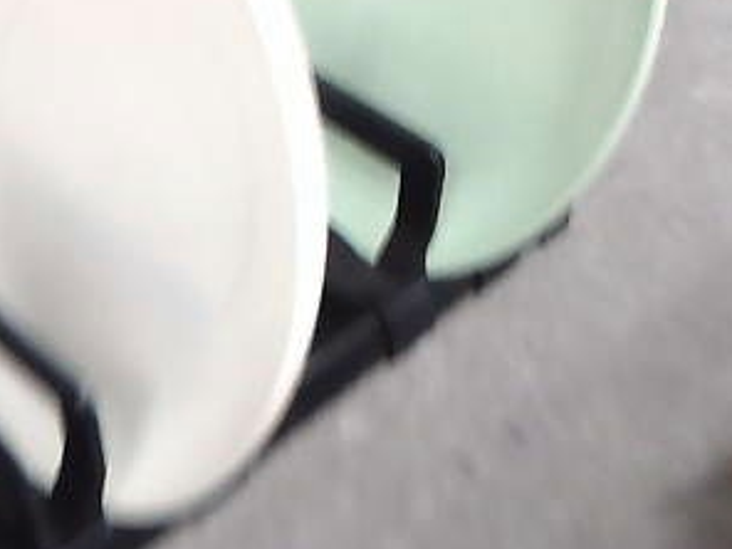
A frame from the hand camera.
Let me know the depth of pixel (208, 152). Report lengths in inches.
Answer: Somewhere near 12.5 in.
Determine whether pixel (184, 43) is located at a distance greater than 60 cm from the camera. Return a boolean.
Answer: false
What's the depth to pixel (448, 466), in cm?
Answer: Its depth is about 38.7 cm.
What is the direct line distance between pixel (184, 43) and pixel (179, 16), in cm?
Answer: My estimate is 0.7 cm.
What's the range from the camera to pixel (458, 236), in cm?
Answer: Depth: 41.1 cm.
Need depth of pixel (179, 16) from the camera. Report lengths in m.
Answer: Roughly 0.314 m from the viewpoint.
